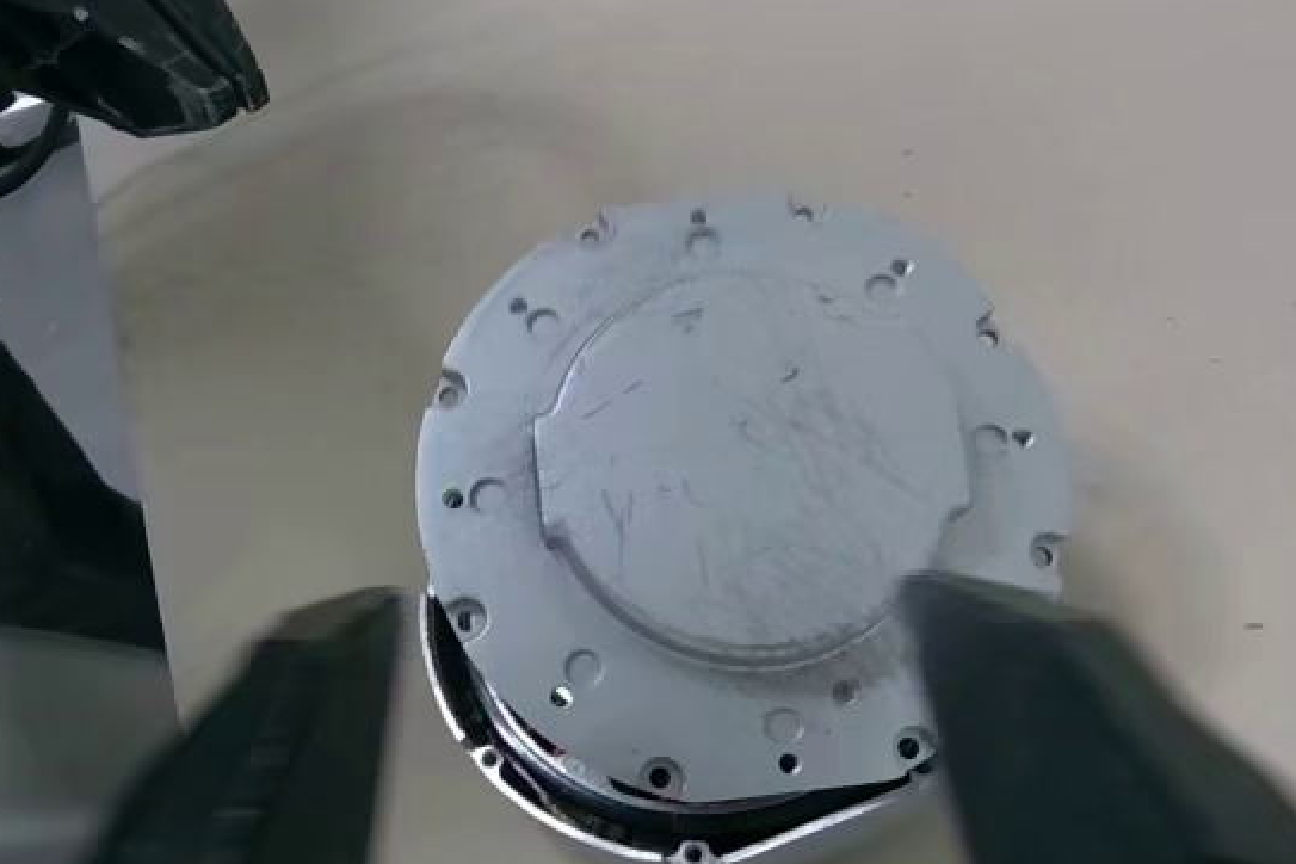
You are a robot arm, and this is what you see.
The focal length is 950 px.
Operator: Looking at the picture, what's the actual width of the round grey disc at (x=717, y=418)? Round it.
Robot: 9 centimetres
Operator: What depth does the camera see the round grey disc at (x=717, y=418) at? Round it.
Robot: 12 centimetres
